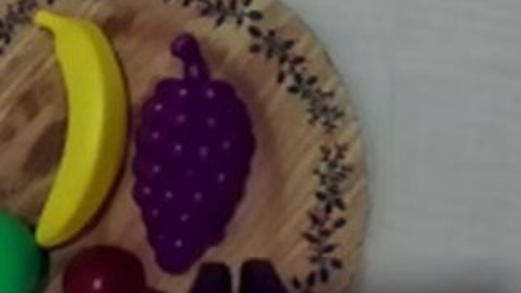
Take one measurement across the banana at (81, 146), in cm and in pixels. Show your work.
Real size ≈ 13.5 cm
Endpoints: (81, 20), (81, 229)
Size in pixels = 229 - 20 = 209 px
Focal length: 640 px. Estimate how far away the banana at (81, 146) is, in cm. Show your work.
Depth = focal length · real size / size in pixels = 640 · 13.5 / 209 = 41.3 cm
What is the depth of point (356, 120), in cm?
36.9
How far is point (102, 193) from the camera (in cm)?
39.6
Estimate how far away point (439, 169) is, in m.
0.365
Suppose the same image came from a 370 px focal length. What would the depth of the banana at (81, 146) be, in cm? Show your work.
Depth = focal length · real size / size in pixels = 370 · 13.5 / 209 = 23.9 cm
